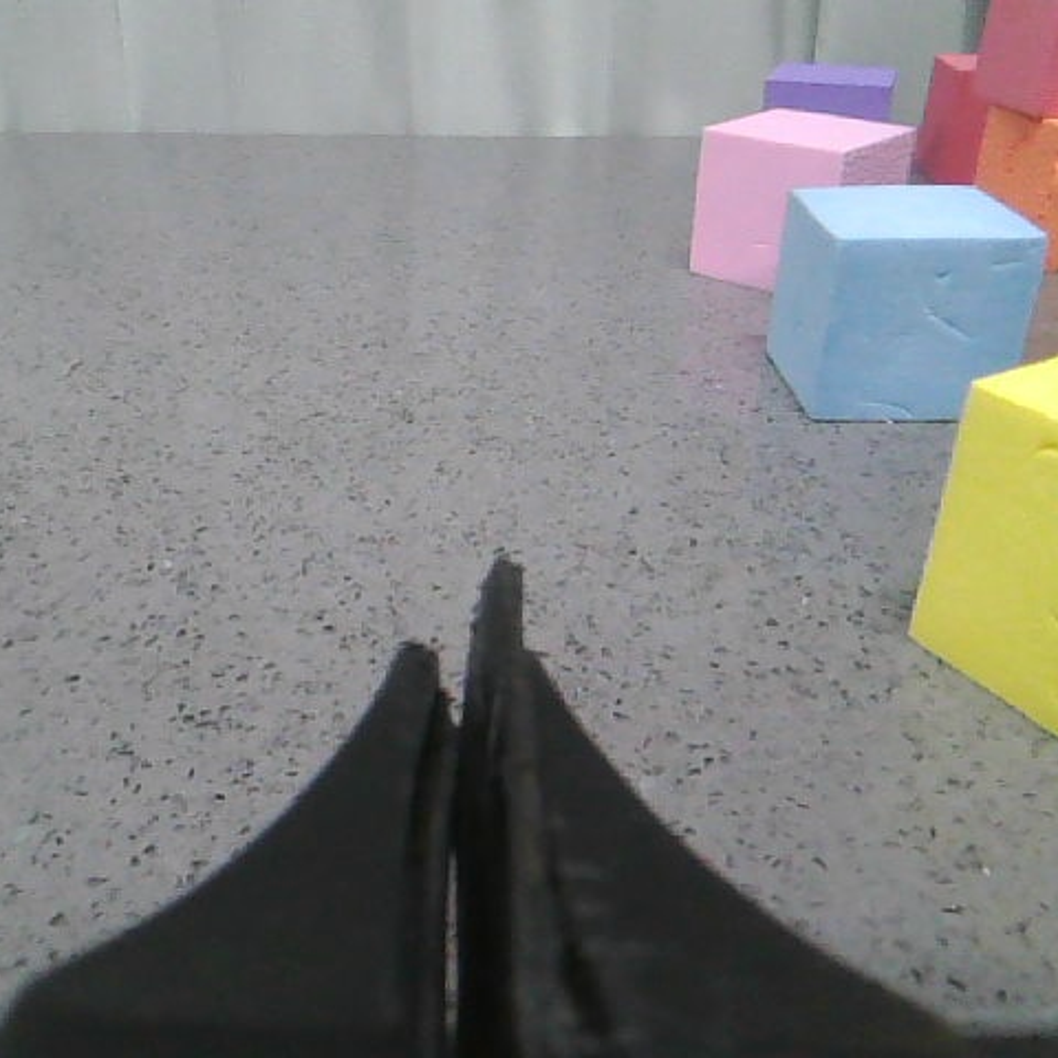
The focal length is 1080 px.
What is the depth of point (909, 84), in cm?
70.8
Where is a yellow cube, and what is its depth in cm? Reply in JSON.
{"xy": [1052, 583], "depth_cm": 20.7}
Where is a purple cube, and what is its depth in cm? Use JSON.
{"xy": [801, 87], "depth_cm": 54.4}
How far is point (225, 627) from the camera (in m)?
0.244
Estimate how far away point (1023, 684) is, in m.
0.218
